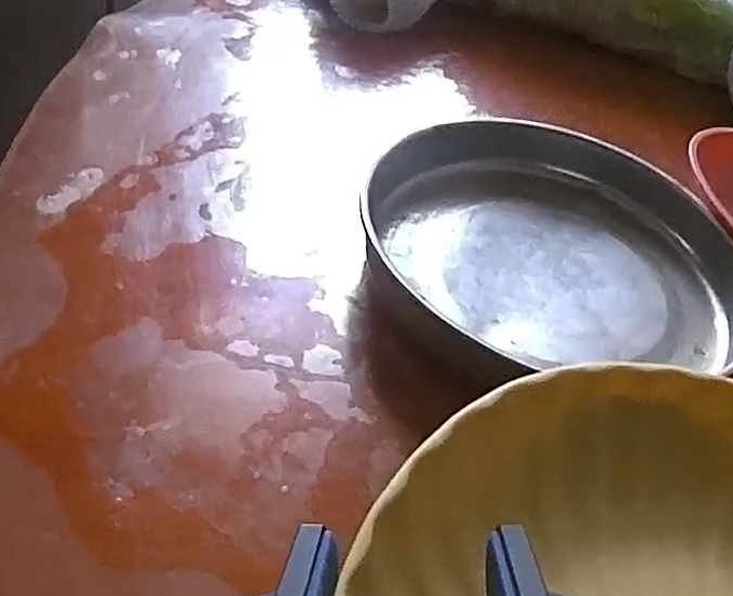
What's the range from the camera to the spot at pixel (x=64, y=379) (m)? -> 0.168
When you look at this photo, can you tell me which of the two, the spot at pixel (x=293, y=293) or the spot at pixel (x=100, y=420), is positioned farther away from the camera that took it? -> spot at pixel (x=293, y=293)
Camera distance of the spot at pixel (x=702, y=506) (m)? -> 0.143
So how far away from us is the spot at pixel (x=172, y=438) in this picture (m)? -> 0.158
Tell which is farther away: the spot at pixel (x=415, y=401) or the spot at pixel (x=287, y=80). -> spot at pixel (x=287, y=80)
